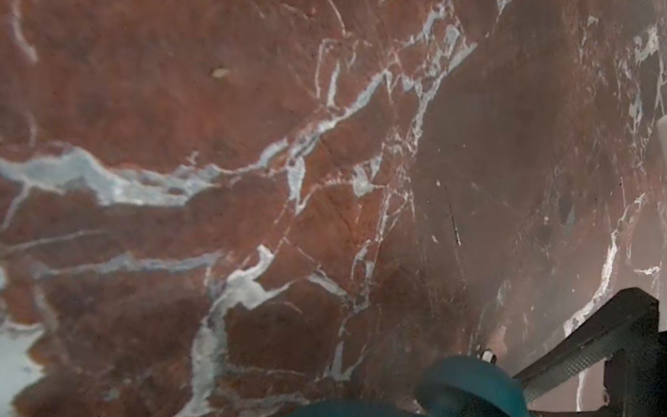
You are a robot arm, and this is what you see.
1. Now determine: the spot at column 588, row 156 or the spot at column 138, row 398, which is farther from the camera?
The spot at column 588, row 156
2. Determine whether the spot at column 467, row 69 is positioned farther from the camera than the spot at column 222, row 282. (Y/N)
Y
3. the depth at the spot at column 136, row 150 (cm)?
About 11.9 centimetres
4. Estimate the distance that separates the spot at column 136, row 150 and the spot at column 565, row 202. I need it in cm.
About 20.0 centimetres
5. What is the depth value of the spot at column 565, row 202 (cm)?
About 24.2 centimetres
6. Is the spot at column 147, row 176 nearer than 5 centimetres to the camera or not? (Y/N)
N
